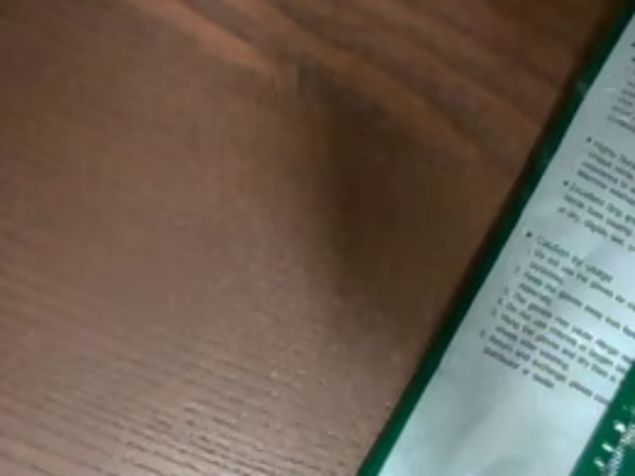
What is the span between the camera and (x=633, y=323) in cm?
21.5

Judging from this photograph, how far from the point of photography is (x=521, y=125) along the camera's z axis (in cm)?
24.0

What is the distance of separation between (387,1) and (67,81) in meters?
0.093

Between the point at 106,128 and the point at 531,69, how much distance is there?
4.89 inches

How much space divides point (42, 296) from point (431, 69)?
0.128m

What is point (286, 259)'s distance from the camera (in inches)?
9.45

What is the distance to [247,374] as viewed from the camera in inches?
9.36

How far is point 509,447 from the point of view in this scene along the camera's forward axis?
0.215 m

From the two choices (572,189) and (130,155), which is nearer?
(572,189)

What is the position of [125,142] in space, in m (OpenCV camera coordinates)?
(-0.051, -0.026, 0.245)

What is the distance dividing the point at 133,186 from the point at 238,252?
0.034m

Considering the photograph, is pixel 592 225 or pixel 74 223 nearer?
pixel 592 225

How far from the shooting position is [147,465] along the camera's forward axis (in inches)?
9.33

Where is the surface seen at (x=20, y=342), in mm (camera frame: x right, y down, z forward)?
(-79, 30, 241)

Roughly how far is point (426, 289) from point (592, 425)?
0.208 feet

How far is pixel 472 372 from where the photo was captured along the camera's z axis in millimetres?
221

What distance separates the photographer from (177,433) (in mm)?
237

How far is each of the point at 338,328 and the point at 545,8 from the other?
11.7 centimetres

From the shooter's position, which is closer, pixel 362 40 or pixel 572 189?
pixel 572 189

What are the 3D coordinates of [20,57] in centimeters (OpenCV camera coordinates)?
(-7.9, -4.9, 24.8)

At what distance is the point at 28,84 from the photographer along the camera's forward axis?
0.247m
